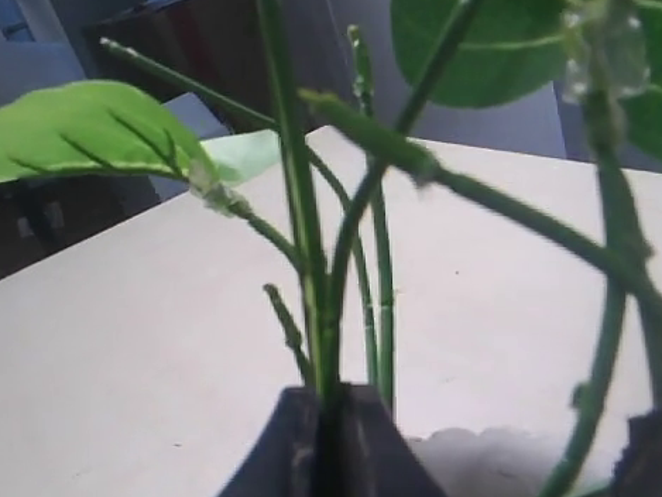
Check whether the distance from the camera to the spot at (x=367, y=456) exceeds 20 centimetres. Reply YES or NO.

NO

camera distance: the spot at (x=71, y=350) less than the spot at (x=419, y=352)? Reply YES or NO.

NO

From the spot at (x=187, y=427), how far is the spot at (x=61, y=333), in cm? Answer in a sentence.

Going straight from the spot at (x=187, y=427) to the spot at (x=61, y=333) covers 17.8 centimetres.

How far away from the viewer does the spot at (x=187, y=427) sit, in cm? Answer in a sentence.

The depth of the spot at (x=187, y=427) is 34.2 centimetres.

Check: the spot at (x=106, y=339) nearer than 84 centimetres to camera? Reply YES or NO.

YES

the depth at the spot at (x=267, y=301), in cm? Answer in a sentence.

The camera sees the spot at (x=267, y=301) at a depth of 42.7 centimetres.

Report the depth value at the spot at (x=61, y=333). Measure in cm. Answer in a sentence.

The depth of the spot at (x=61, y=333) is 47.7 centimetres.

